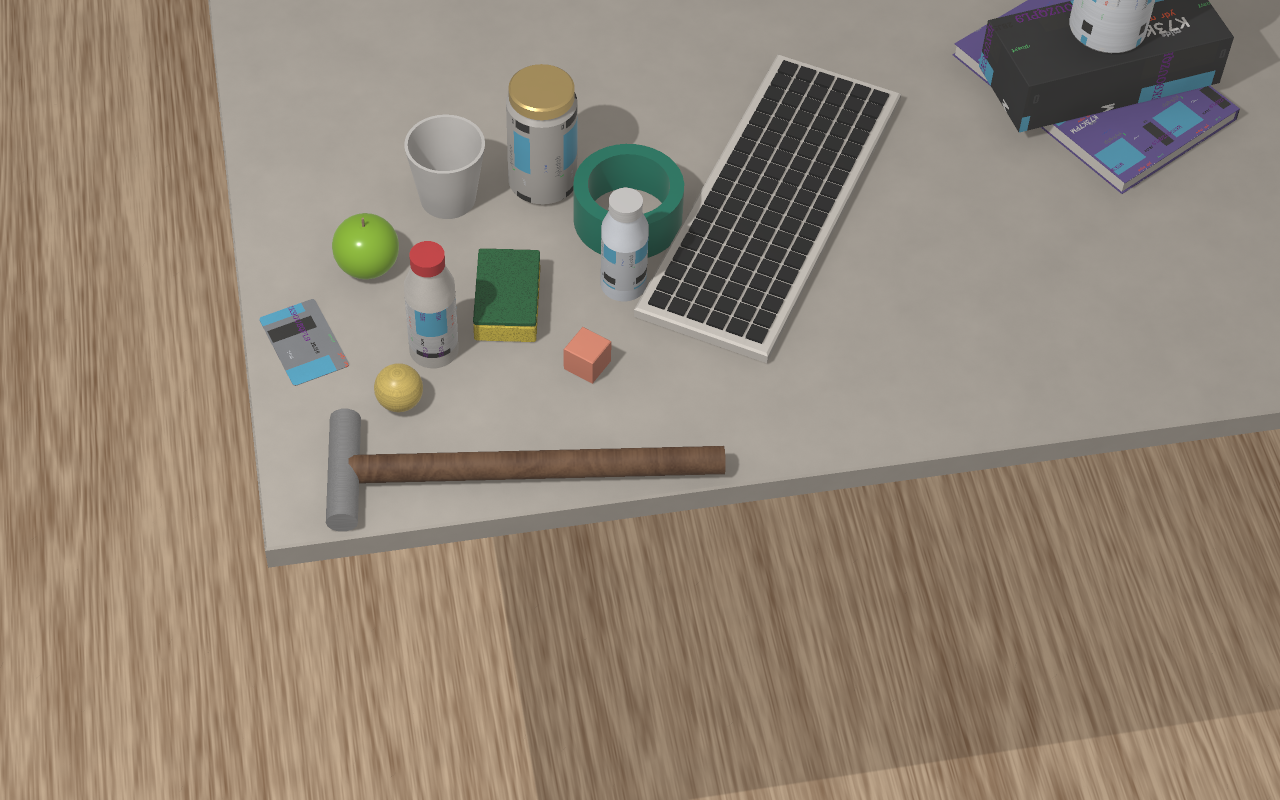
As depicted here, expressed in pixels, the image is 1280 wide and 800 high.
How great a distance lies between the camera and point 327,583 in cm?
297.0

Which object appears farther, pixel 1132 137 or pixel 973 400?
pixel 1132 137

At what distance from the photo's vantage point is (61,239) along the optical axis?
330.1cm

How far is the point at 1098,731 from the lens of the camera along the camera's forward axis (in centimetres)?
286.9

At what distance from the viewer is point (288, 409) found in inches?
81.14

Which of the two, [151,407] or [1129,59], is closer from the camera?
[1129,59]

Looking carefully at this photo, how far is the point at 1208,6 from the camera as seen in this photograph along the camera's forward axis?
228.1cm

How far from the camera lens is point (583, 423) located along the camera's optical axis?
2060 mm

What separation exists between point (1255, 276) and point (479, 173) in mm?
727

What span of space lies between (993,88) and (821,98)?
0.556 feet

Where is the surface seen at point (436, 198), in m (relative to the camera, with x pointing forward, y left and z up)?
(2.170, 0.188, 0.186)

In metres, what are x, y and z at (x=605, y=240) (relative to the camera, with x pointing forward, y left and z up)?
(2.090, 0.031, 0.142)

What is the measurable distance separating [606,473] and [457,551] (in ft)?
3.356

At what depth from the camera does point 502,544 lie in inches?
118.57

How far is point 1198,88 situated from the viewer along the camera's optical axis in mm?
2303

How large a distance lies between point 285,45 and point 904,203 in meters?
0.634

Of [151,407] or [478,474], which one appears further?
[151,407]
